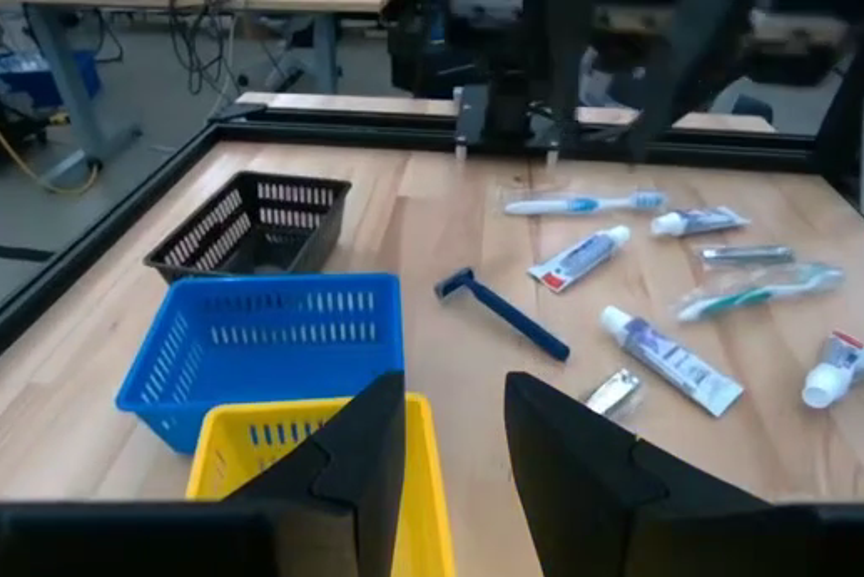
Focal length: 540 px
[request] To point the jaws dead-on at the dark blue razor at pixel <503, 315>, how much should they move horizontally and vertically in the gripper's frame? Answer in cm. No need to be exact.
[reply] 6cm to the right, then 9cm down
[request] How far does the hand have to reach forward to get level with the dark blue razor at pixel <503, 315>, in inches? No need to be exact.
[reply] 11in
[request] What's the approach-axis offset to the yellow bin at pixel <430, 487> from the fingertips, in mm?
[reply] 108mm
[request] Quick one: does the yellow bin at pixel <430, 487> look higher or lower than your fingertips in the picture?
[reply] lower
